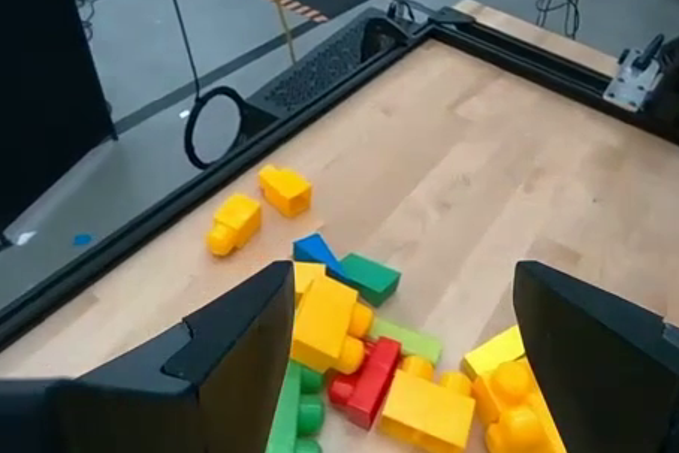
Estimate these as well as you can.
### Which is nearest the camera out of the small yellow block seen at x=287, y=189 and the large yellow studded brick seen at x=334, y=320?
the large yellow studded brick

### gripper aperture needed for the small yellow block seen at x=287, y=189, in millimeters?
Roughly 42 millimeters.

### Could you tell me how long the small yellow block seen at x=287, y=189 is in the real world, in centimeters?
Maybe 6.4 centimeters.

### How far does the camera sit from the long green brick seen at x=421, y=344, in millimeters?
Roughly 408 millimeters.

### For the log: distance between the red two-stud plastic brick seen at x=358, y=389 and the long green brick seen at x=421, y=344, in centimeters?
approx 7.3 centimeters

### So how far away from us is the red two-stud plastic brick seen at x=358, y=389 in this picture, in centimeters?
Estimated at 36.1 centimeters.

